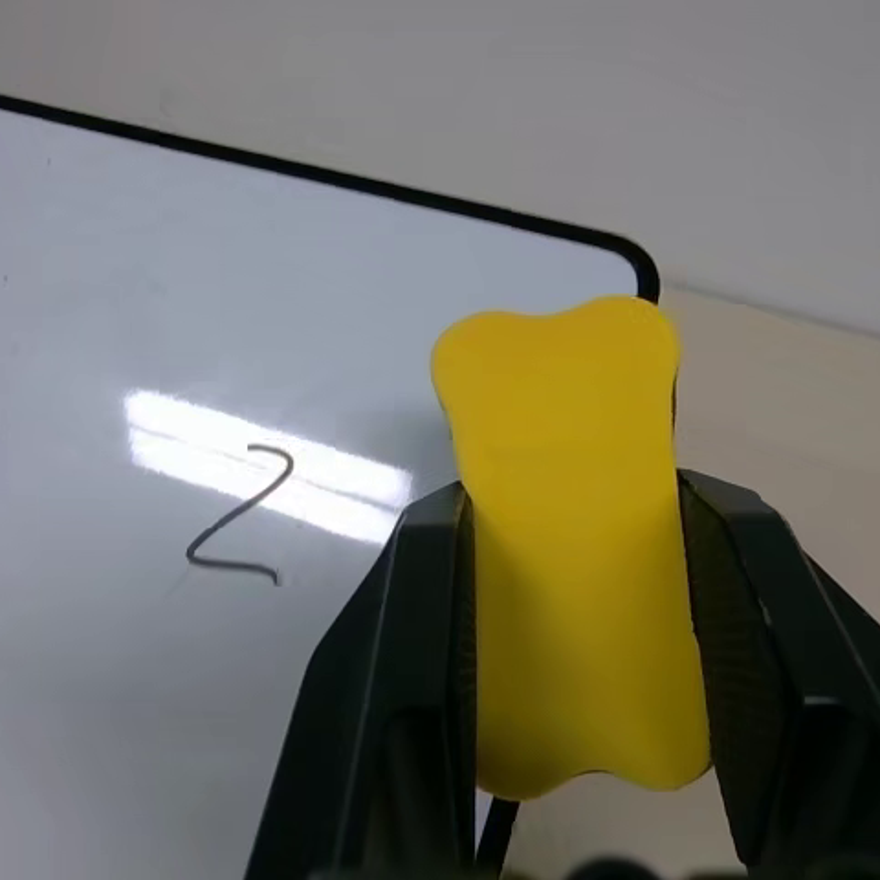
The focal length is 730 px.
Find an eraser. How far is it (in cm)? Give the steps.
Location: (571, 550)
Opposite edges: (552, 314), (587, 773)
Size in the image = √((587 - 552)² + (773 - 314)²) = 460 px
Physical size ≈ 6.2 cm
Distance from the camera = focal length × physical size / size in the image = 730 × 6.2 / 460 = 9.8 cm
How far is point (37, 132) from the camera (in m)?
0.189
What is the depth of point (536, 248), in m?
0.175
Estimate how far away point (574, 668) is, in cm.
9.0
